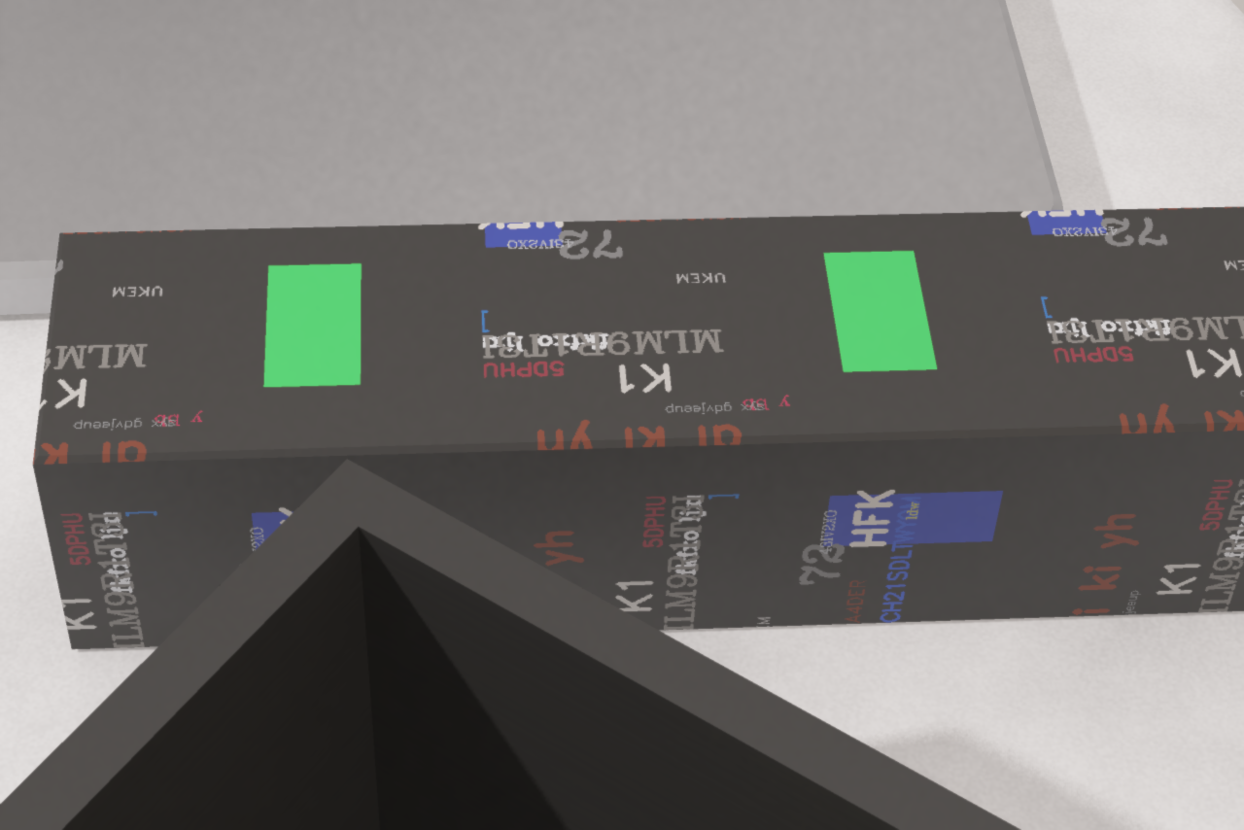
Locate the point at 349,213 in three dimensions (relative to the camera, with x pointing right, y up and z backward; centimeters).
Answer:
(-4.5, 3.3, -42.5)

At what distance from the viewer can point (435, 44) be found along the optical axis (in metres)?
0.455

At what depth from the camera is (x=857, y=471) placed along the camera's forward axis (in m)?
0.359

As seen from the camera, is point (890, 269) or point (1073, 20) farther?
point (1073, 20)

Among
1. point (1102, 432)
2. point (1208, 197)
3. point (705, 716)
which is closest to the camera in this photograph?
point (705, 716)

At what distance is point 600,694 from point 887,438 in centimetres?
8.0

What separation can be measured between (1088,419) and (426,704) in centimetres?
10.3

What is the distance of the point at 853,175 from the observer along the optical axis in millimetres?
435

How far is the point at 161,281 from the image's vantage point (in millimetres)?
370

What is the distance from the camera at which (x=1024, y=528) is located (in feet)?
1.217

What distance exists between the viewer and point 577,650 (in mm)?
288

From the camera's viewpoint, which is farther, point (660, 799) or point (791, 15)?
point (791, 15)

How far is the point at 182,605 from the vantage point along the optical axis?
14.64 inches

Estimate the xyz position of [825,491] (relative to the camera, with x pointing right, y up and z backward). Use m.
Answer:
(0.028, -0.011, -0.362)

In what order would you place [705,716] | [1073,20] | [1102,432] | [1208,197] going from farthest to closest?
[1073,20]
[1208,197]
[1102,432]
[705,716]

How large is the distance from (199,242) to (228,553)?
0.152 ft

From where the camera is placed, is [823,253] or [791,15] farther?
[791,15]

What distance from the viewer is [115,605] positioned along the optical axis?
37.1cm

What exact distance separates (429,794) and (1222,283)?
13.8 cm

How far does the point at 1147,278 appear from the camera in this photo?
0.376 m

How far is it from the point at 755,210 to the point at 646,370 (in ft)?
0.247

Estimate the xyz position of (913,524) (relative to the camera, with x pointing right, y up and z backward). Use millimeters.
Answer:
(41, -16, -369)

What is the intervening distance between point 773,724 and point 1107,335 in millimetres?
111
